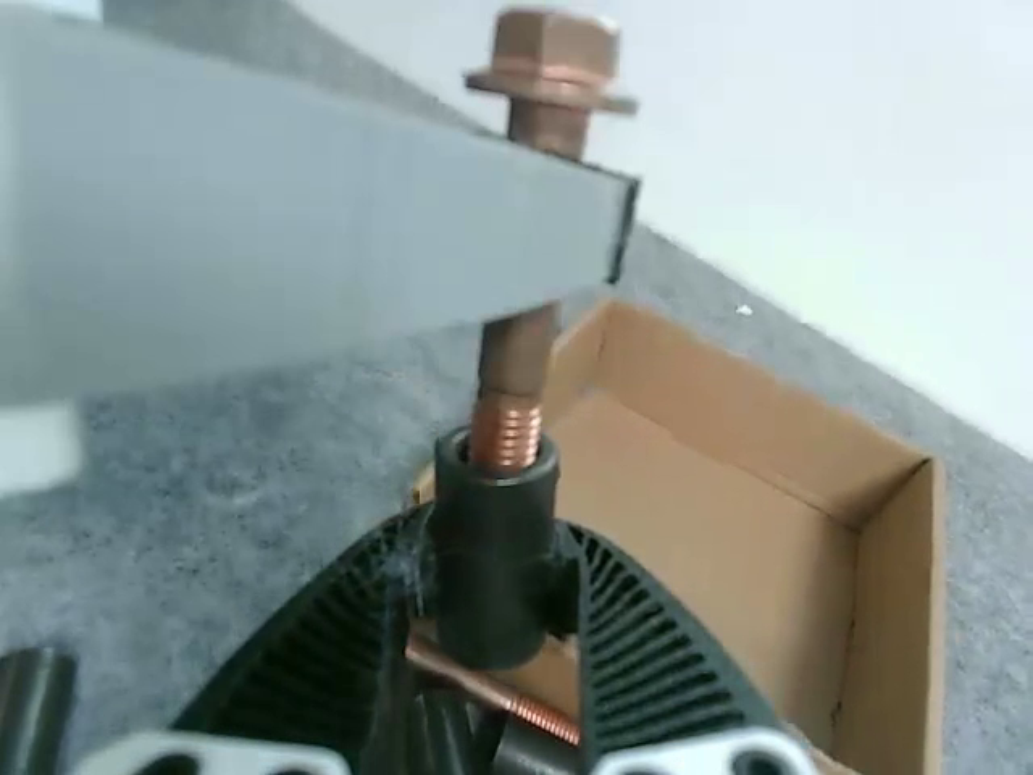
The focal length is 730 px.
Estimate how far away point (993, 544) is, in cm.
34.2
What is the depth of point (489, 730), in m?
0.207
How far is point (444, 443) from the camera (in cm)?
11.1
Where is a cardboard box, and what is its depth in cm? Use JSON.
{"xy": [791, 520], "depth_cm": 31.3}
